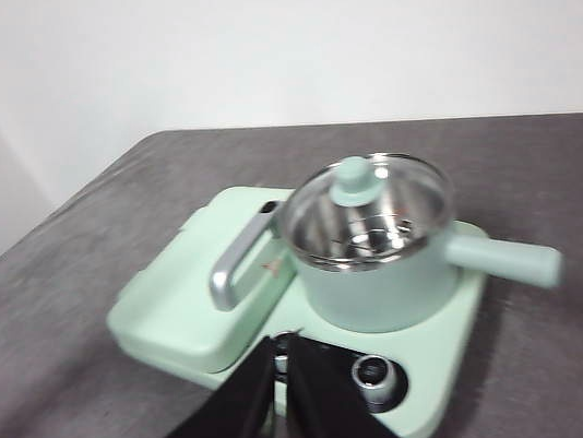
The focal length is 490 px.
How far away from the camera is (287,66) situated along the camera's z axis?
896 mm

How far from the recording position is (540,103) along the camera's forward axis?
0.741m

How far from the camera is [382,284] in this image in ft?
1.343

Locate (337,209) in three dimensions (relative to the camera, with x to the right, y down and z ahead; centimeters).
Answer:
(4.3, -0.9, 45.6)

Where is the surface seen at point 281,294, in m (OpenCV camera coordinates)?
(-0.011, 0.080, 0.521)

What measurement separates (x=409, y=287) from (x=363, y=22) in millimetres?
520

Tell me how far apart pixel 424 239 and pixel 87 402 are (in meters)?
0.418

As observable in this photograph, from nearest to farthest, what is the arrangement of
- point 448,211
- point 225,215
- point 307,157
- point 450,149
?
1. point 448,211
2. point 225,215
3. point 450,149
4. point 307,157

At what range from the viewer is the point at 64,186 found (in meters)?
1.508

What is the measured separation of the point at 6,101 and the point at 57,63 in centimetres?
31.7

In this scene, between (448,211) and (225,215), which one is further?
(225,215)

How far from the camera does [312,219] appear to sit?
0.475 metres

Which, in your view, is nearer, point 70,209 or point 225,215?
point 225,215

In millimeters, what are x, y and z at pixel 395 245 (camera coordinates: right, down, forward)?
(85, 22, 404)

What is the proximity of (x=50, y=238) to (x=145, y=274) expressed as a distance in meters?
0.421

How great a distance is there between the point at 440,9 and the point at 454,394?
1.777 ft

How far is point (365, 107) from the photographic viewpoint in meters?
0.880

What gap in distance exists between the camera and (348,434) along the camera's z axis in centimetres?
7.7

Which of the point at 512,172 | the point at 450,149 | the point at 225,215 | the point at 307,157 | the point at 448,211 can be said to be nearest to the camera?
the point at 448,211

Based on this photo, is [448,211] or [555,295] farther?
[555,295]

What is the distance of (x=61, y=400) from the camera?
56.6cm

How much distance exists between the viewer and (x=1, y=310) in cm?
74.8

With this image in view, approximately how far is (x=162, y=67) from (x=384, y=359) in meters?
0.831
